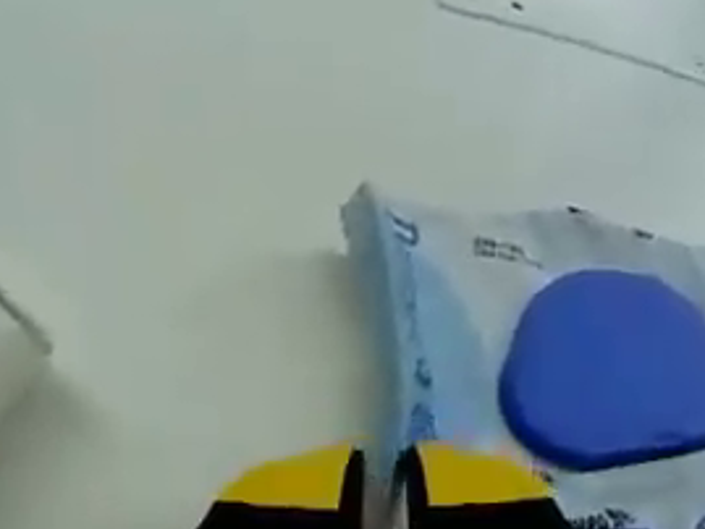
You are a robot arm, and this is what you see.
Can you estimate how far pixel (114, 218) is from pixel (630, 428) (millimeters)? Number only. 181
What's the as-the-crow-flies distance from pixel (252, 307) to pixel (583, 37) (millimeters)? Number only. 312
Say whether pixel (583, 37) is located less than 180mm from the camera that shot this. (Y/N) N.
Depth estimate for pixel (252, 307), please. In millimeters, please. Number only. 167
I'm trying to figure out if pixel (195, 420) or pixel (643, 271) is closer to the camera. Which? pixel (195, 420)
